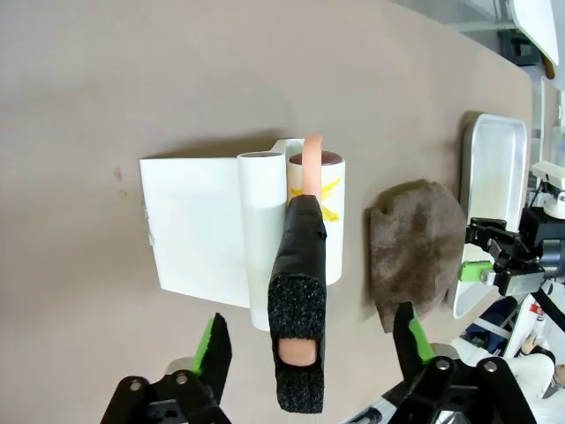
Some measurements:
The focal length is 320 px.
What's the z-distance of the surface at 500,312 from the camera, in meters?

1.834 meters or so.

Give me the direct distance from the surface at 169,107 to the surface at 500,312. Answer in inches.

Approximately 95.1 inches.

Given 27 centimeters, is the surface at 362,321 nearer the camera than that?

No

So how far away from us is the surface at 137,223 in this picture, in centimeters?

Roughly 22.0 centimeters.

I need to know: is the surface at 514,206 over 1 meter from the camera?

No

